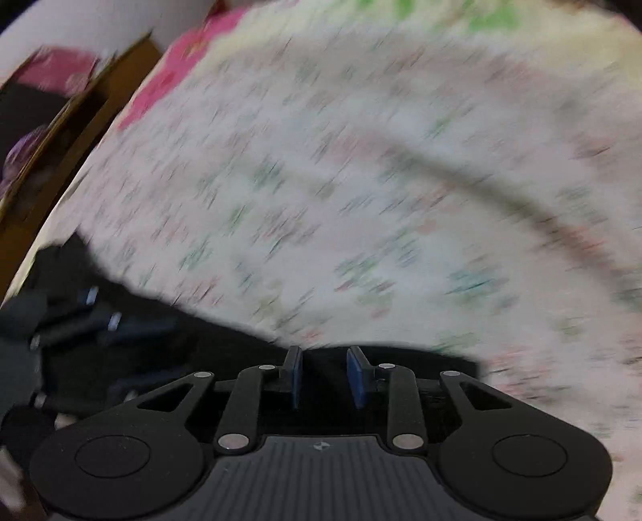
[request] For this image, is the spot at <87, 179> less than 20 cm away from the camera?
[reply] No.
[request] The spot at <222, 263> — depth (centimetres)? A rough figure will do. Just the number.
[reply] 24
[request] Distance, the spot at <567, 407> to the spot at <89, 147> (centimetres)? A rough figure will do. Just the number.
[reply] 143
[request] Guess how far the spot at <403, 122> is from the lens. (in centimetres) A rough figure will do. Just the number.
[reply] 24
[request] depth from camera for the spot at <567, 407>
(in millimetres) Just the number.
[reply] 124
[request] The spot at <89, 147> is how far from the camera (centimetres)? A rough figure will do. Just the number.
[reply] 81
